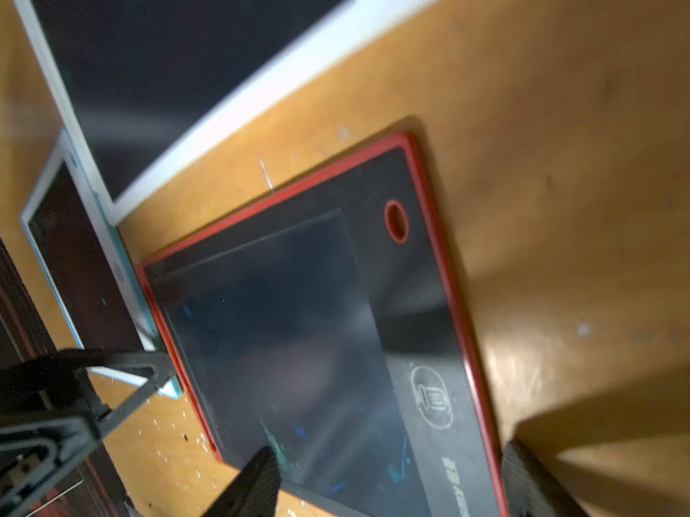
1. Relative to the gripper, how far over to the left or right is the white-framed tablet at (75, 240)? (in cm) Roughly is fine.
25 cm left
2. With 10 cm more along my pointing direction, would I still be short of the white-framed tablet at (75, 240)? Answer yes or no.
Yes
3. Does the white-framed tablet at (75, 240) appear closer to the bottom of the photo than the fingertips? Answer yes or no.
No
